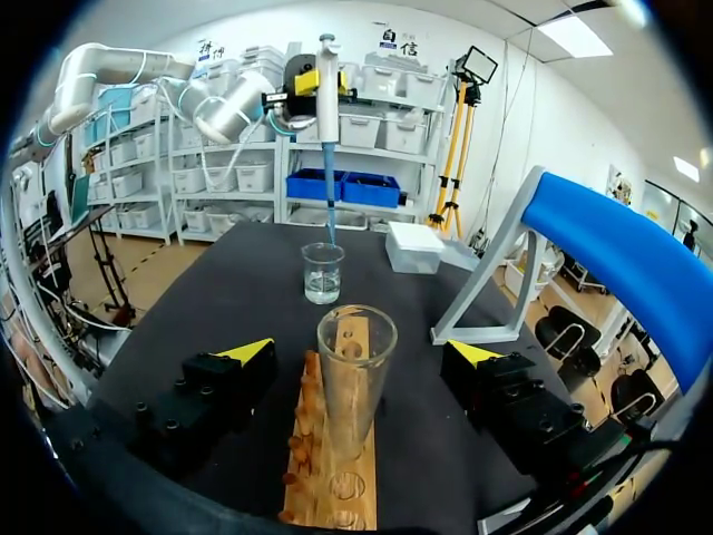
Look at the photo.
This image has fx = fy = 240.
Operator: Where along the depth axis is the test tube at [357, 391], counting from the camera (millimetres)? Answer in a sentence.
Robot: That's 66 mm.
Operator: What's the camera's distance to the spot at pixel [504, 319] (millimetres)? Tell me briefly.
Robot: 381 mm, roughly.
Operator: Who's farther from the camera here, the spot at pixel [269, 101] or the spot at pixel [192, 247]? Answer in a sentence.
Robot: The spot at pixel [192, 247] is the more distant one.
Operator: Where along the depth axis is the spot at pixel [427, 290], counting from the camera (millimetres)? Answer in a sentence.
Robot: It's 441 mm away.
